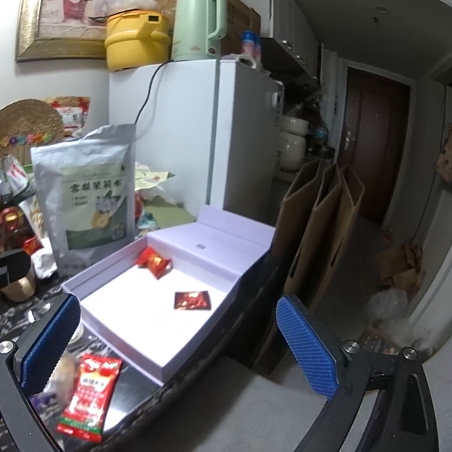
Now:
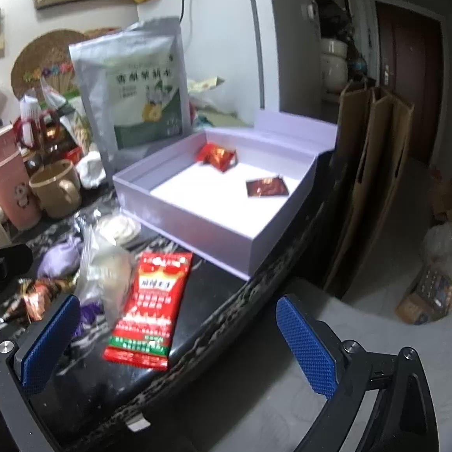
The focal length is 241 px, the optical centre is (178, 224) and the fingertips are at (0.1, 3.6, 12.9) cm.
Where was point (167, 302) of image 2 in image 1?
[101, 397]
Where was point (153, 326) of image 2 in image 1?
[91, 413]
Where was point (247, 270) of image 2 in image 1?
[160, 380]
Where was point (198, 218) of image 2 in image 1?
[123, 341]
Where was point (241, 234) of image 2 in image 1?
[153, 361]
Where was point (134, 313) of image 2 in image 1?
[77, 402]
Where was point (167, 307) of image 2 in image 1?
[101, 400]
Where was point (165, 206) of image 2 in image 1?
[100, 324]
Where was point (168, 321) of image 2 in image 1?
[101, 410]
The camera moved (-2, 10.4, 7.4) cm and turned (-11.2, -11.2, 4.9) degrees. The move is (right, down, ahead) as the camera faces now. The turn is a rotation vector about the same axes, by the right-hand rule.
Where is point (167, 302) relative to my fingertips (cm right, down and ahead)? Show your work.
In image 1: (101, 397)
Lens distortion: too large to triangulate
Depth ~ 22.1 cm
Right of the camera ~ -1.0 cm
Down from the camera ~ 7.5 cm
From the fingertips = (right, down, depth) - fingertips = (-1.0, 7.5, 22.1) - (0.1, 3.6, 12.9) = (-1.1, 3.9, 9.2) cm
Between the fingers? no
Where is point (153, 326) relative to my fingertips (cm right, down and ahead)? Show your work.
In image 1: (91, 413)
Lens distortion: too large to triangulate
Depth ~ 20.2 cm
Right of the camera ~ -2.3 cm
Down from the camera ~ 9.2 cm
From the fingertips = (right, down, depth) - fingertips = (-2.3, 9.2, 20.2) - (0.1, 3.6, 12.9) = (-2.4, 5.6, 7.3) cm
Between the fingers? no
